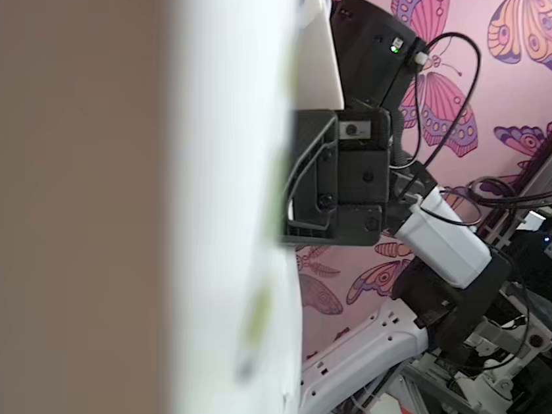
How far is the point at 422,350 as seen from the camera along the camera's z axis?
501mm

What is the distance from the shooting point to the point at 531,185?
702 millimetres

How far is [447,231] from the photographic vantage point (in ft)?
1.42

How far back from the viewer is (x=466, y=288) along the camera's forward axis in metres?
0.48

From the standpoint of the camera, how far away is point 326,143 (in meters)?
0.24

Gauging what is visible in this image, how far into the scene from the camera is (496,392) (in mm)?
1267

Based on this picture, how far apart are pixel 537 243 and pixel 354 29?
44.3 cm

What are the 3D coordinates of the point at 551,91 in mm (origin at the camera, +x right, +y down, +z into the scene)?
(424, -166, 691)

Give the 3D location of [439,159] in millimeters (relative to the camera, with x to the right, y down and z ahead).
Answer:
(266, -71, 726)

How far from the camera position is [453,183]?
2.409ft

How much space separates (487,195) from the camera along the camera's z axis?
73.2 cm

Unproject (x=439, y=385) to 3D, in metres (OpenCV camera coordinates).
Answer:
(0.453, 0.468, 1.209)

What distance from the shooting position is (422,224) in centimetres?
41.0
